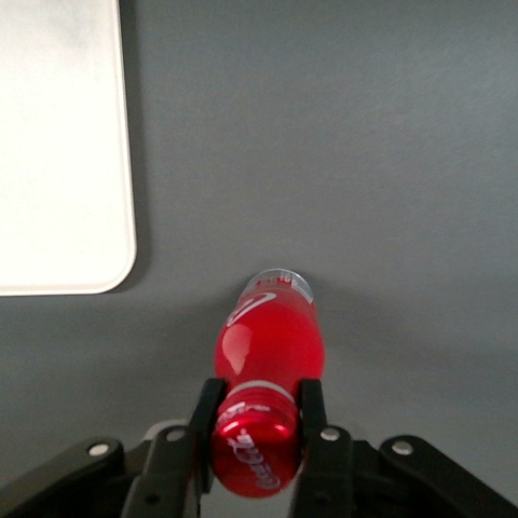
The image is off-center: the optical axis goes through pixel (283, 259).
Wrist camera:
Report x, y, z in cm for the coke bottle, relative to the camera, with axes x right, y down, z forward.
(-0.5, 3.4, 16.3)
